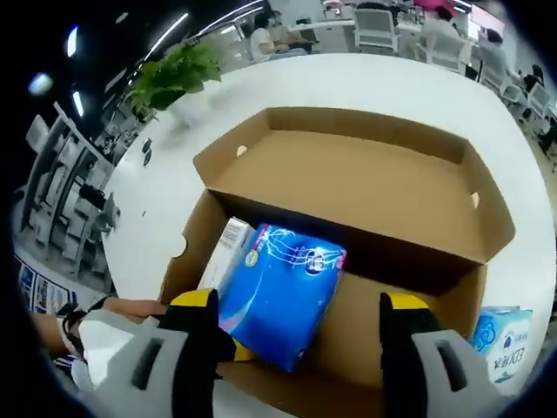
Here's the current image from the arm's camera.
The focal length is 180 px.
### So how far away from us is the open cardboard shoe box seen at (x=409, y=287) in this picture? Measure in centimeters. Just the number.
16.7

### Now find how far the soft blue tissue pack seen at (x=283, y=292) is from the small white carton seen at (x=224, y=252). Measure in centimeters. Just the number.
7.5

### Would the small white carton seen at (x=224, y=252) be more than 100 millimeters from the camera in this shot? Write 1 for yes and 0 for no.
1

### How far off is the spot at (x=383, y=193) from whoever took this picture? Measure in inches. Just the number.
5.8

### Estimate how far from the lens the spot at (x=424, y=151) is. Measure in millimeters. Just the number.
180

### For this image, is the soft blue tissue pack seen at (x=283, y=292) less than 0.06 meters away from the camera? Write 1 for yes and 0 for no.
0

